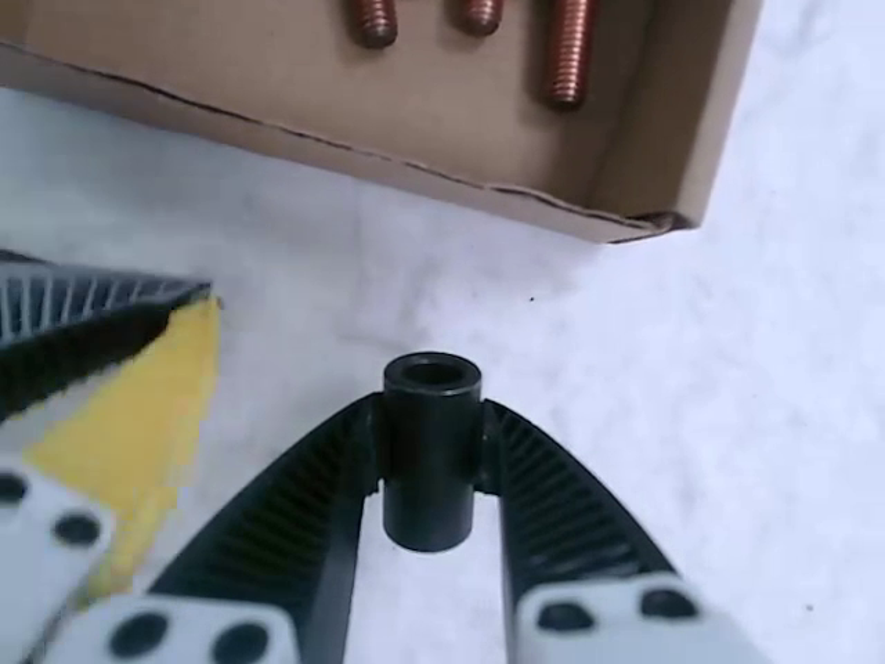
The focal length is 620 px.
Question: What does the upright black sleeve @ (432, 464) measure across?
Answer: About 2.1 centimeters, judging by the image.

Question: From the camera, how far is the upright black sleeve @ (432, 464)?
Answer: It's roughly 12.4 centimeters from the lens.

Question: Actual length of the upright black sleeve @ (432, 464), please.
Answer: I make the upright black sleeve @ (432, 464) about 4.2 centimeters.

